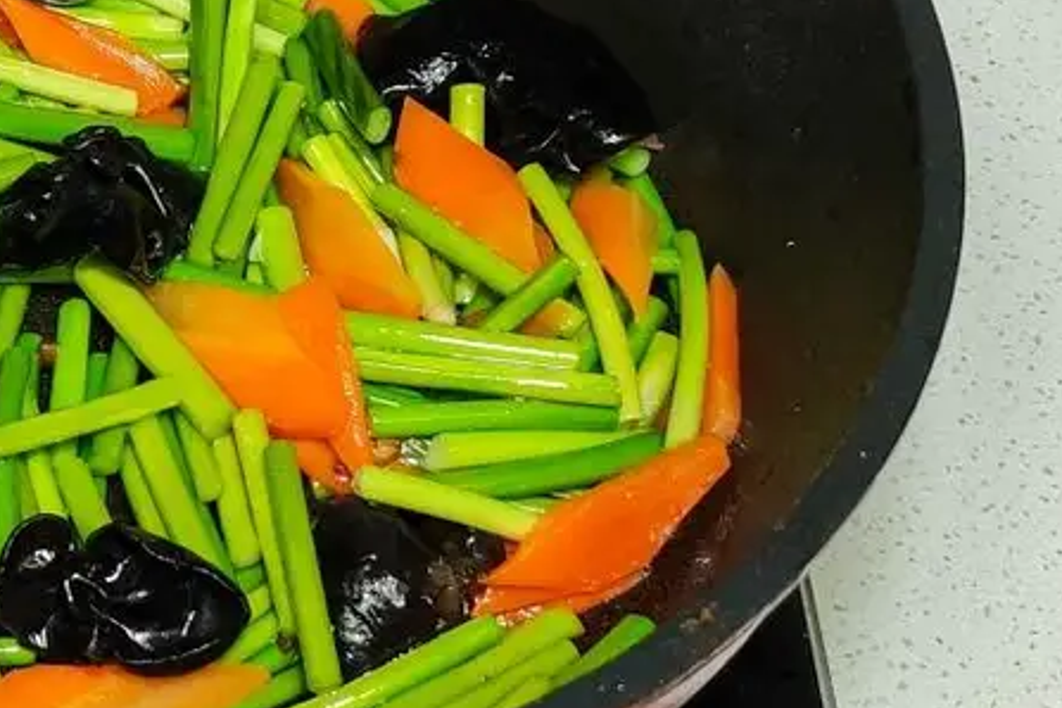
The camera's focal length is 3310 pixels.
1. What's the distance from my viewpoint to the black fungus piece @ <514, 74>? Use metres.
Its depth is about 0.660 metres.
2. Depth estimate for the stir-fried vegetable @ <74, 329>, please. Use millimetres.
637 millimetres from the camera.
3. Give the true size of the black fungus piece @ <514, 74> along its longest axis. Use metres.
Probably 0.061 metres.
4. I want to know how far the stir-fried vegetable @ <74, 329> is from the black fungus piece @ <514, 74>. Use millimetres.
Close to 103 millimetres.
